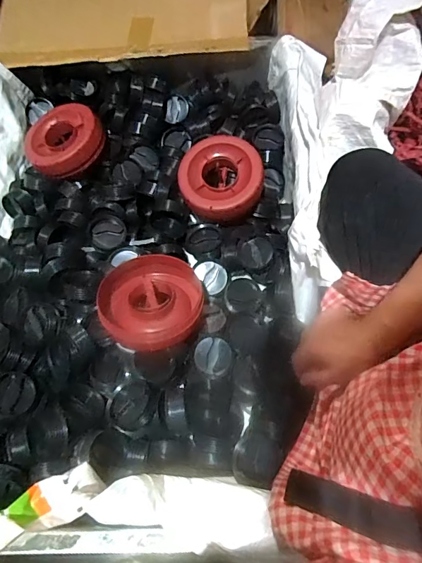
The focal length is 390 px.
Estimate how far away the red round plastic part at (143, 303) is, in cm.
63.0
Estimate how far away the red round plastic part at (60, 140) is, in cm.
79.5
